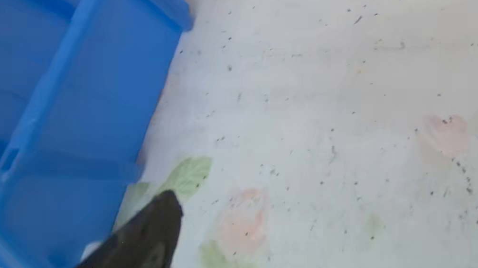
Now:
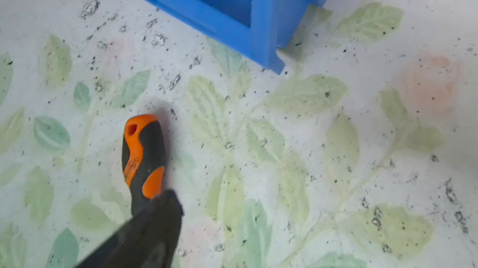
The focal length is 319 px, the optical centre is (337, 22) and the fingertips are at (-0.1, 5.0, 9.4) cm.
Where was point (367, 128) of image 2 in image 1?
out of view
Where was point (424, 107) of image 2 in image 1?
[239, 246]
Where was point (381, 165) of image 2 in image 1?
out of view
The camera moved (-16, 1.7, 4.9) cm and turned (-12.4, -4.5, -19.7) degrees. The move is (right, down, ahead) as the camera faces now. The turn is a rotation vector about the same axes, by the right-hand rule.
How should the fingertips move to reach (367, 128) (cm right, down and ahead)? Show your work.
In image 1: out of view, so can't triangulate
Depth by eye ≈ 23.1 cm
Right of the camera ≈ 2.2 cm
Down from the camera ≈ 7.2 cm
Offset = (right, down, depth) - fingertips = (2.2, 7.2, 23.1) - (-0.1, 5.0, 9.4) = (2.3, 2.2, 13.7) cm
Between the fingers? no
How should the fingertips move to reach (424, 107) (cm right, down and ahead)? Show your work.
In image 1: (239, 246)
Lens distortion: small
Corrected for the turn = (239, 246) rotated by (12.4, 4.5, 19.7) degrees = (224, 118)
Disparity in x = 224 - 424 = -200 px
Pixels from centre = 224 - 337 = -113 px
Depth = (focal length * move right - pixels from centre * move ahead) / disparity = (319 * (-16) - (-113) * 4.9) / (-200) = (-5104 - (-553.7)) / (-200) = -4550.3 / (-200) = 22.8 cm
Right of the camera ≈ 6.2 cm
Down from the camera ≈ 5.7 cm
Offset = (right, down, depth) - fingertips = (6.2, 5.7, 22.8) - (-0.1, 5.0, 9.4) = (6.3, 0.7, 13.4) cm
Between the fingers? no
